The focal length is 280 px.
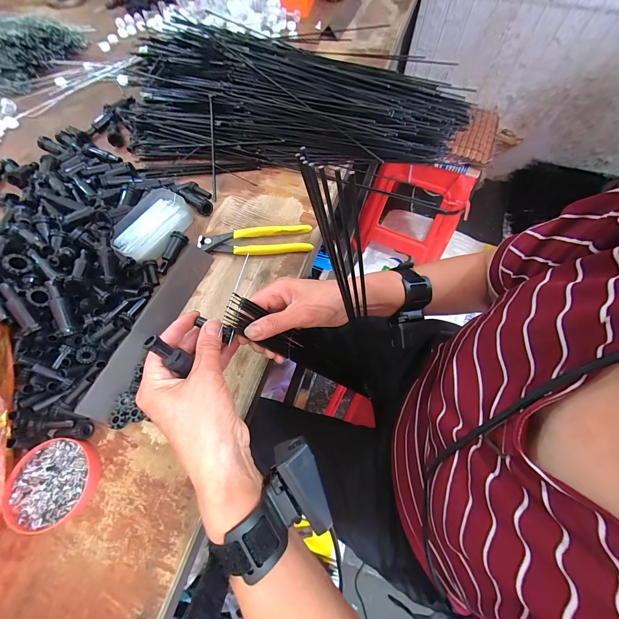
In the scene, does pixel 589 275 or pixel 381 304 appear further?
pixel 381 304

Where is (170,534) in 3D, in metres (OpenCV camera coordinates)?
(-0.136, 0.222, 0.271)

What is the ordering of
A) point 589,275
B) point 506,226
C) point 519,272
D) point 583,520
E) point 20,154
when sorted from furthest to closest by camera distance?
point 506,226 > point 20,154 > point 519,272 > point 589,275 > point 583,520

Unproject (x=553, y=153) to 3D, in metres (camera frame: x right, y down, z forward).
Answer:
(1.038, -0.663, 1.171)

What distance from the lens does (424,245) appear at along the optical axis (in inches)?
44.16

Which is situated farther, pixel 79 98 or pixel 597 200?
pixel 79 98

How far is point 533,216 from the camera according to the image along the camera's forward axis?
1234 millimetres

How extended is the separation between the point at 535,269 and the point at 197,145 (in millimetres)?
554

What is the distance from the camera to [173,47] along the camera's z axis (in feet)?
1.902

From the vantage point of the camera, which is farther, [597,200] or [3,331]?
[3,331]

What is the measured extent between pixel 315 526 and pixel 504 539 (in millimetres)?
128

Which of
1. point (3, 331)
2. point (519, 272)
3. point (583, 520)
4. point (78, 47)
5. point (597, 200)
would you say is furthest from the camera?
point (78, 47)

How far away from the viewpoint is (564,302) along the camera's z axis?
194mm

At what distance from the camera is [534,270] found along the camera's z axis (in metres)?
0.258

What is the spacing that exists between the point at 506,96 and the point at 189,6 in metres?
1.119

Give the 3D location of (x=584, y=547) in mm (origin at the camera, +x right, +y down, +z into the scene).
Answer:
(136, 118, 136)

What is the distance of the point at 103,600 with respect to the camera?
0.251 m

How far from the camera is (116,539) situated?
27.0cm

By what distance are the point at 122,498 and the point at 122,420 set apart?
77 millimetres

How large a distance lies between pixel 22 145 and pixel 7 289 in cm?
46.7

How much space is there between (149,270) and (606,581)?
1.588 feet

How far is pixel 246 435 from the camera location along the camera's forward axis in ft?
0.743

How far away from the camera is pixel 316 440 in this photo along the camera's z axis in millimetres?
415
